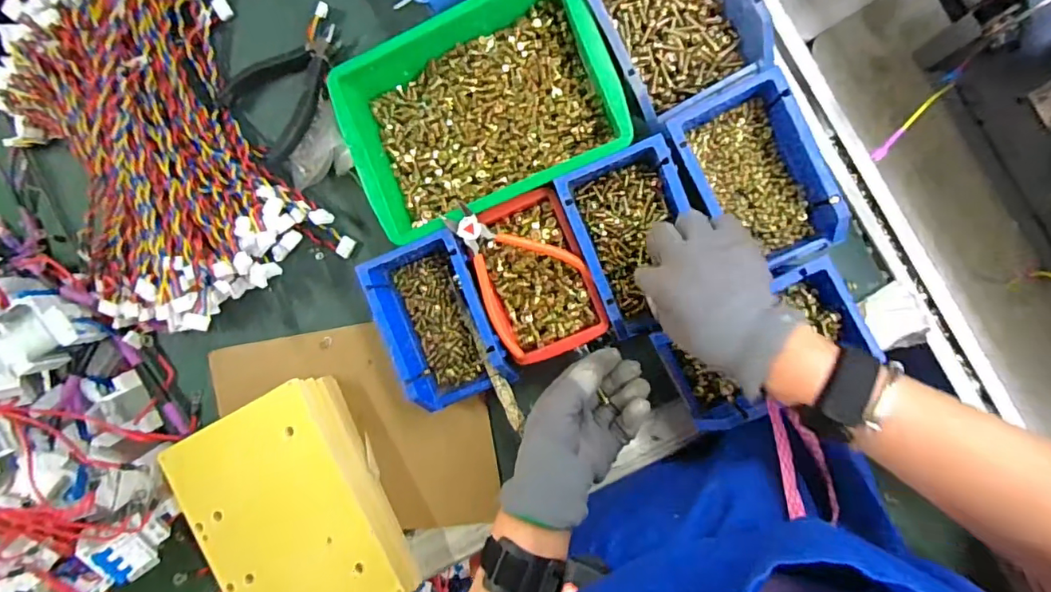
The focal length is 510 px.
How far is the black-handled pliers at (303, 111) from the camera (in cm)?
54.0
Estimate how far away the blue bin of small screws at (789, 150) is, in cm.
44.9
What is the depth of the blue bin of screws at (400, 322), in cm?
50.0
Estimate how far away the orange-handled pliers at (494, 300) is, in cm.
46.7
